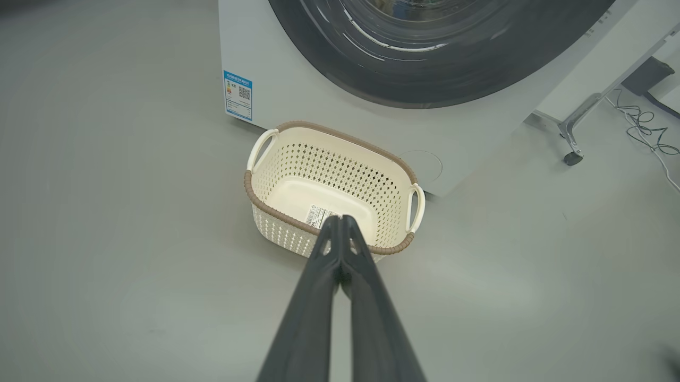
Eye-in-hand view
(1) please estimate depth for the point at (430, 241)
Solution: 60.4 centimetres
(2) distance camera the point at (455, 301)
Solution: 52.9 centimetres
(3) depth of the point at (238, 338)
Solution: 40.0 centimetres
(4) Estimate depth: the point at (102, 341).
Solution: 35.2 centimetres
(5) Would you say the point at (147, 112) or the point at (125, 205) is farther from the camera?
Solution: the point at (147, 112)
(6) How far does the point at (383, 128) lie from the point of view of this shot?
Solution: 55.7 centimetres
